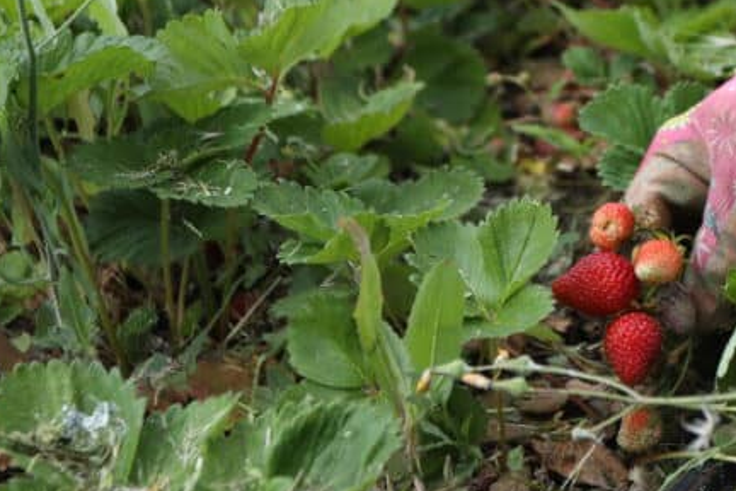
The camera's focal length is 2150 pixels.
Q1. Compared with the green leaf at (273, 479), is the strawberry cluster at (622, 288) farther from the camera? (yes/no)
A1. Yes.

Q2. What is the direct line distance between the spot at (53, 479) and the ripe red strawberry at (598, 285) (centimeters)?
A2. 24.0 centimeters.

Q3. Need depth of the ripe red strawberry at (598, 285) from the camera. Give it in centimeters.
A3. 89.9 centimeters.

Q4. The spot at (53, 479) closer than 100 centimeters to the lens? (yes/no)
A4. Yes.

